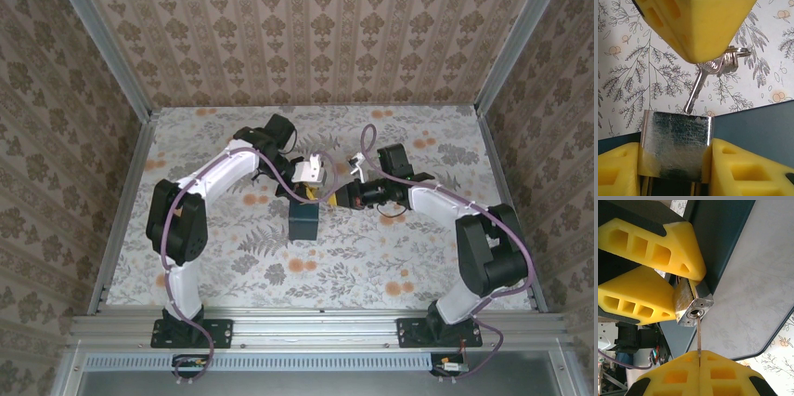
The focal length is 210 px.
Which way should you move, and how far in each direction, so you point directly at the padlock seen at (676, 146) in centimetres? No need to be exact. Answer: right 0 centimeters, then up 1 centimeter
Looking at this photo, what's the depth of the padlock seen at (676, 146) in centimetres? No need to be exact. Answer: 8 centimeters
